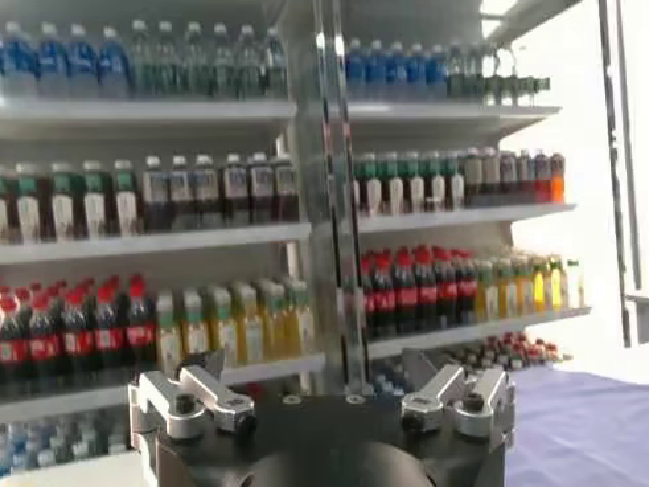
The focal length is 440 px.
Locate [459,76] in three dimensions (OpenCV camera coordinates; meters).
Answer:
(0.294, -0.368, 0.991)

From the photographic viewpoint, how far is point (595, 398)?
0.555 m

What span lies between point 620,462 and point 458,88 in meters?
0.799

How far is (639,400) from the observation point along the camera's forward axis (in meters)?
0.551

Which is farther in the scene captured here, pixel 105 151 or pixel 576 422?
pixel 105 151

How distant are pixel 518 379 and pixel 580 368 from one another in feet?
0.368

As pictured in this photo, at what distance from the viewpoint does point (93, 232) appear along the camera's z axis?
707 millimetres

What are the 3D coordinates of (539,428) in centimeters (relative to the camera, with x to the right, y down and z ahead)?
(23.3, 20.1, 49.0)

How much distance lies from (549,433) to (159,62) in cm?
80.2

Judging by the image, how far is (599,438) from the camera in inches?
18.54

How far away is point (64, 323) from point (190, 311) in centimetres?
20.9

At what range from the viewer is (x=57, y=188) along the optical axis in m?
0.700

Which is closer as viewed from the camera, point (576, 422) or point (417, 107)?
point (576, 422)

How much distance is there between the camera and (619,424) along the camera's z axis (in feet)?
1.641

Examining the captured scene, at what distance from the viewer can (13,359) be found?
0.641 m

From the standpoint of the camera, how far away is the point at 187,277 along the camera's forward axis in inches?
38.83

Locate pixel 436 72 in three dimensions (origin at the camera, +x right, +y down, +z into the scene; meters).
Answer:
(0.240, -0.369, 0.969)

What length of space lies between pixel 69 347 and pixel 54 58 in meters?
0.488

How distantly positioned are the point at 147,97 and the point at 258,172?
24.4cm

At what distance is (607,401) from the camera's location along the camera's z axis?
0.551 m
